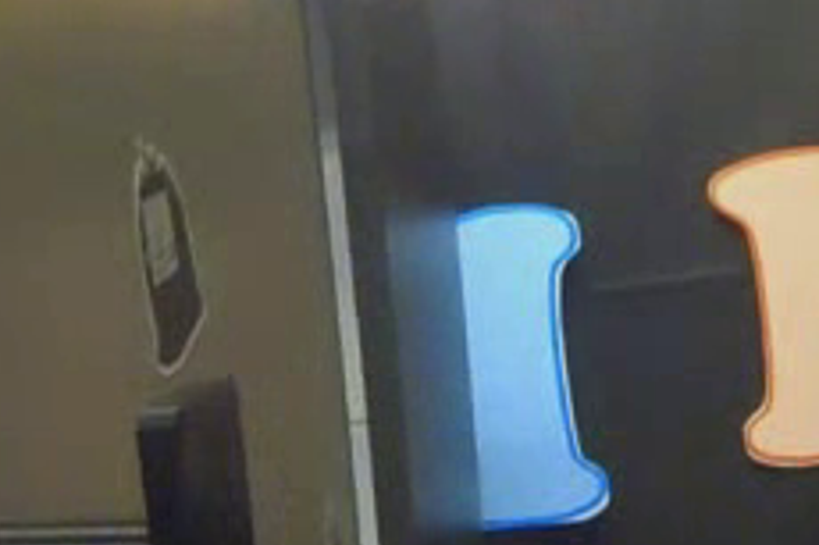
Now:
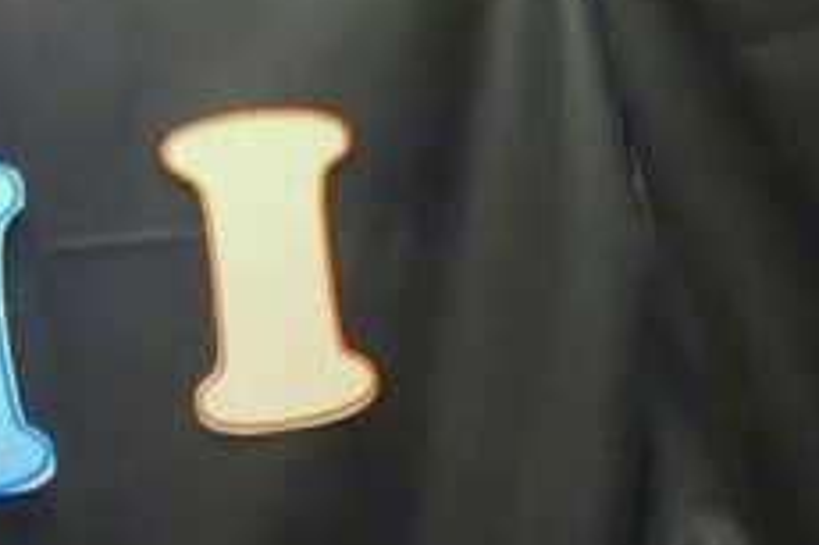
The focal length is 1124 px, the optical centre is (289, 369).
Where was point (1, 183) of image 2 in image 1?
[558, 226]
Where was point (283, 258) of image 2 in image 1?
out of view
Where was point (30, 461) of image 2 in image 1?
[587, 492]
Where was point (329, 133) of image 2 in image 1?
out of view
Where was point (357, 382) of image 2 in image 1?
out of view
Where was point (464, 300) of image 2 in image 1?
out of view
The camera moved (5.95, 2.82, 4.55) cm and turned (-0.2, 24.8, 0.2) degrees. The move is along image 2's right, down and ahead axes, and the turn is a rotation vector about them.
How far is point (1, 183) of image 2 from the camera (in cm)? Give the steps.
In image 1: (558, 226)
Lens distortion: too large to triangulate
Estimated depth ≈ 85.8 cm
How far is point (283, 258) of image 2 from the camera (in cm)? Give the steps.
In image 1: out of view, so can't triangulate
Estimated depth ≈ 96.5 cm
